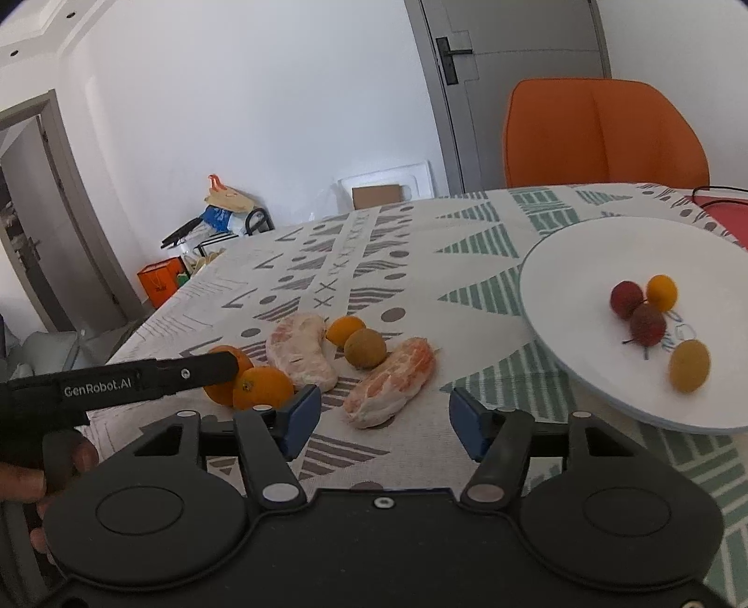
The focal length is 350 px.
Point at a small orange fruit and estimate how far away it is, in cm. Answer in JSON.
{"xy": [261, 385], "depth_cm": 18.9}
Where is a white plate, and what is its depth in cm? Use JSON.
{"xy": [570, 275], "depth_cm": 21.3}
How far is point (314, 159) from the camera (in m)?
1.627
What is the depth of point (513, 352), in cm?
20.0
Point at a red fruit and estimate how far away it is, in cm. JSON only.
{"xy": [627, 296], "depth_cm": 17.9}
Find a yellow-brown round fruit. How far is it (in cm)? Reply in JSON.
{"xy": [364, 347], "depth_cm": 21.6}
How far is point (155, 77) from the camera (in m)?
1.395
